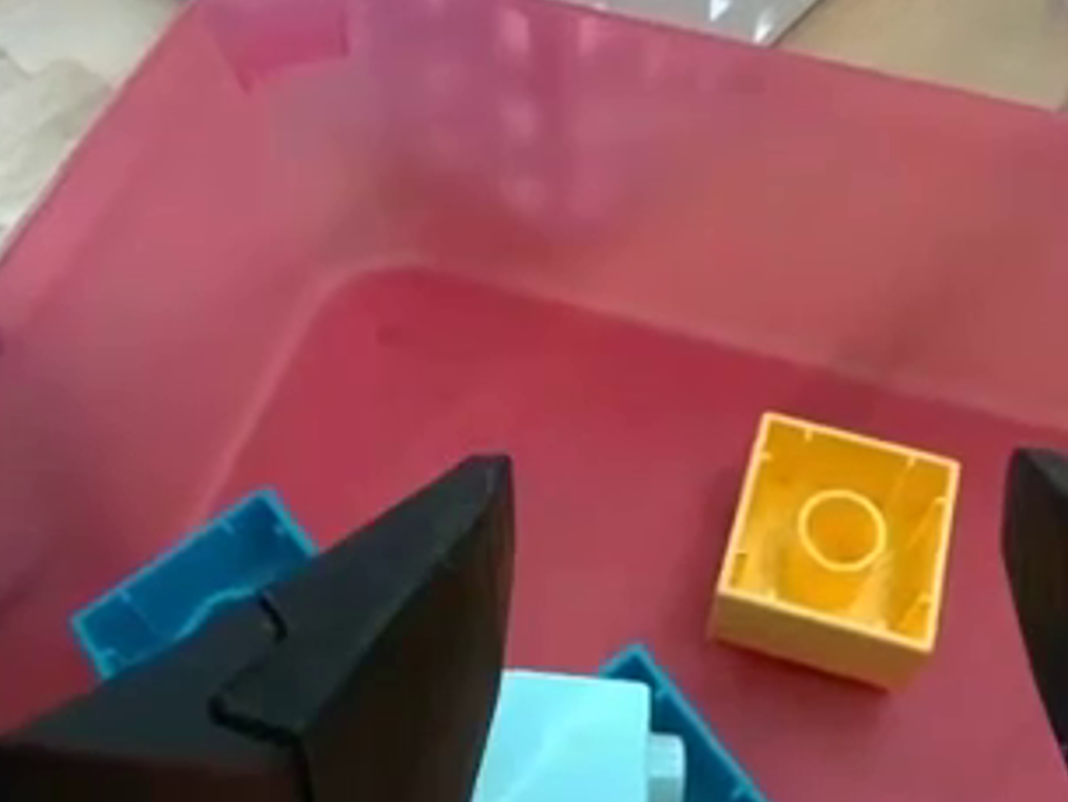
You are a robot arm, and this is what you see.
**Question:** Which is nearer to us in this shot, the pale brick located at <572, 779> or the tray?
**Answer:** The pale brick.

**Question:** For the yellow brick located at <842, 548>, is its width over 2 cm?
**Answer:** Yes.

